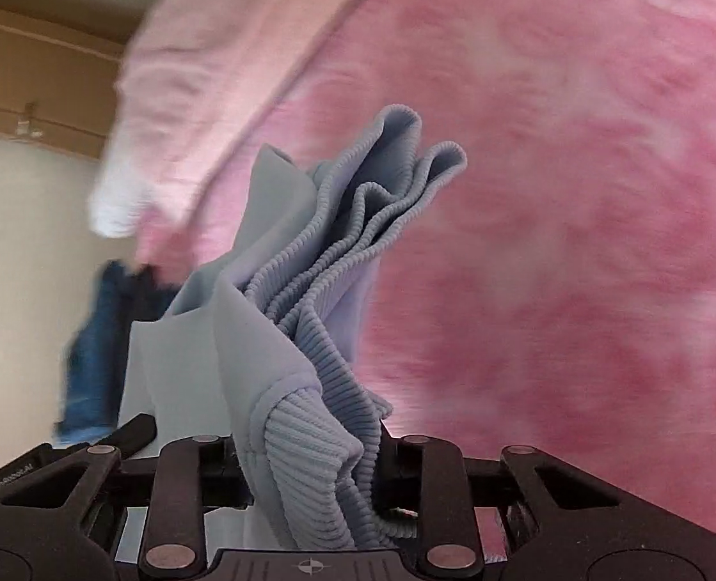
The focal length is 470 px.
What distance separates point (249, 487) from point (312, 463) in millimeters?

16

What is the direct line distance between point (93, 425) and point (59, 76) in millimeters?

1796

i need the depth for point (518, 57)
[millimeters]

330

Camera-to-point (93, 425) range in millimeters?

557

